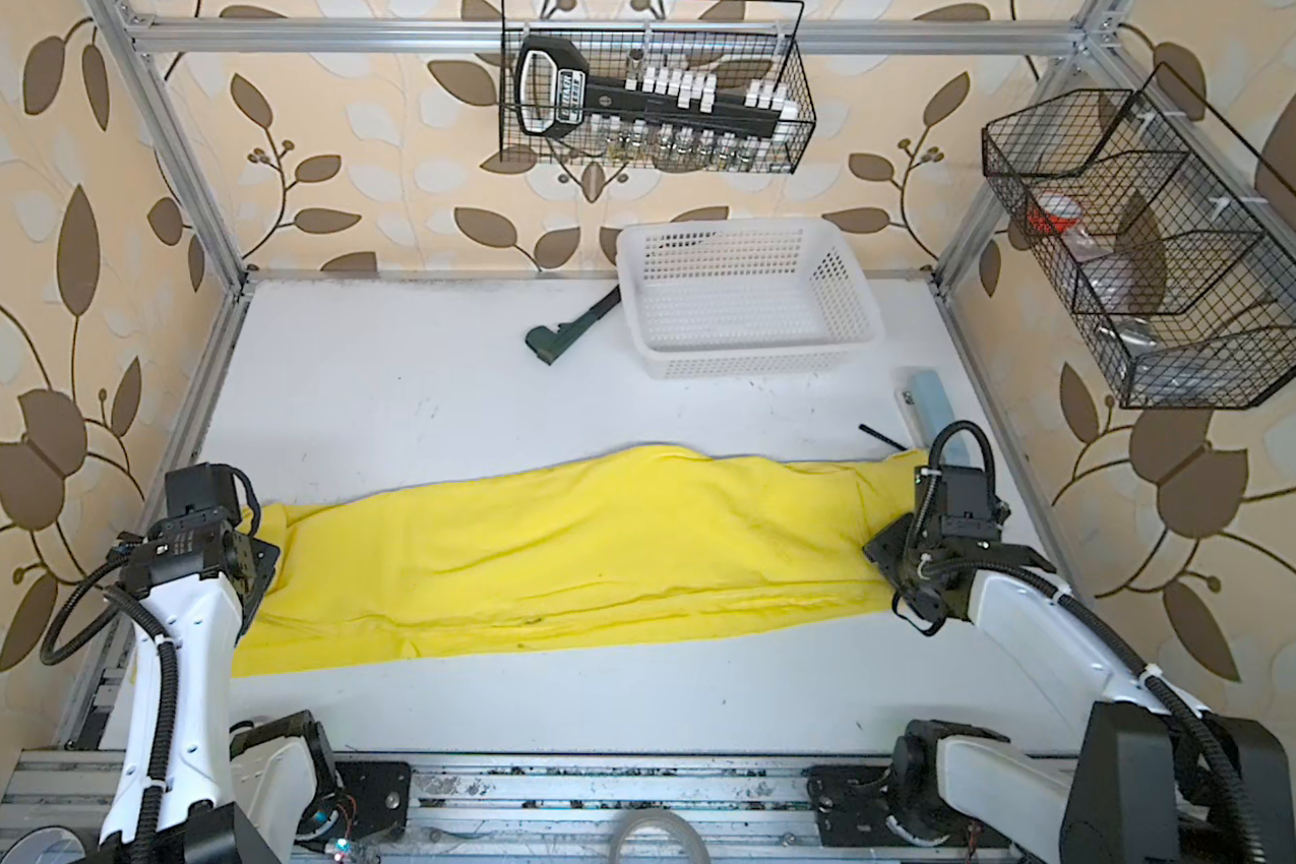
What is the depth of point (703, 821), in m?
0.75
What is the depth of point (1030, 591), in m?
0.58
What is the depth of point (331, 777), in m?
0.69
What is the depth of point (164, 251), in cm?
108.2
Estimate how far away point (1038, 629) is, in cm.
54.3
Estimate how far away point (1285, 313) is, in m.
0.66
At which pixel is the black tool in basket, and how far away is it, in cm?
(558, 93), 86.6 cm
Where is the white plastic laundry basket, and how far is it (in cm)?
(742, 297), 120.7 cm
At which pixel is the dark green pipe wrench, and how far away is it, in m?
(547, 343), 1.128 m
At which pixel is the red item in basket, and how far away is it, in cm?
(1037, 218), 83.7 cm
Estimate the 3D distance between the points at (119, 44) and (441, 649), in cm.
83.4
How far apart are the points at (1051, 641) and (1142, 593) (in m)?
0.49
